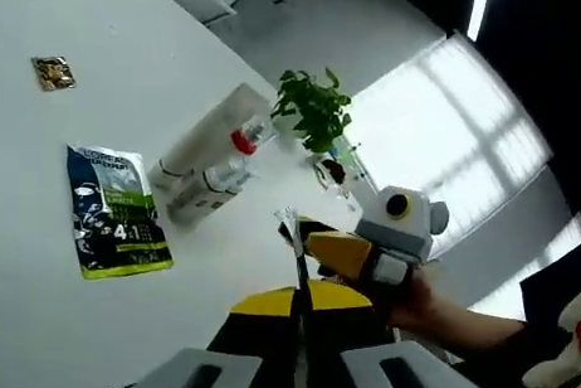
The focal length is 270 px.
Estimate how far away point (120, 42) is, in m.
0.425
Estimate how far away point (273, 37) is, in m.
3.076
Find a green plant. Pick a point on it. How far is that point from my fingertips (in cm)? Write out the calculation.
Where the fingertips would meet: at (286, 262), depth: about 12.4 cm
Green plant: at (320, 105), depth: about 106.4 cm
Forward = object depth - fingertip depth = 106.4 - 12.4 = 94.0 cm
Right of the fingertips: about 11.9 cm
Down from the fingertips: about -27.3 cm
Total distance = sqrt(forward^2 + right^2 + down^2) = sqrt(94.0^2 + 11.9^2 + (-27.3)^2) = 98.6 cm
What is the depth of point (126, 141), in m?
0.324
